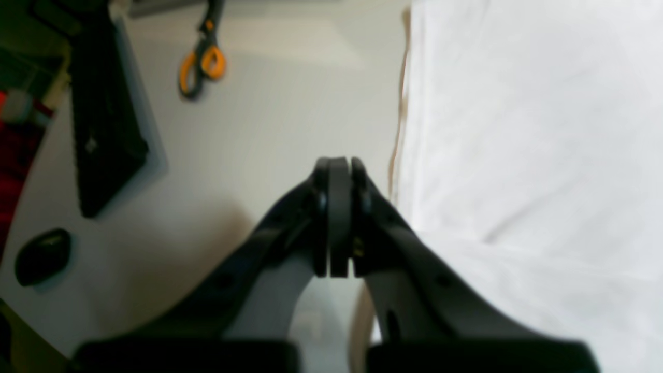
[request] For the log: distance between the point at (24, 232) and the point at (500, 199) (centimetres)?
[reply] Around 65.7 centimeters.
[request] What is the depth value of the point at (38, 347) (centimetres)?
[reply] Around 34.0 centimeters.
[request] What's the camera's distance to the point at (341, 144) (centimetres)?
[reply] Around 26.6 centimeters.
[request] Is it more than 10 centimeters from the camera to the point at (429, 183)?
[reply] Yep.
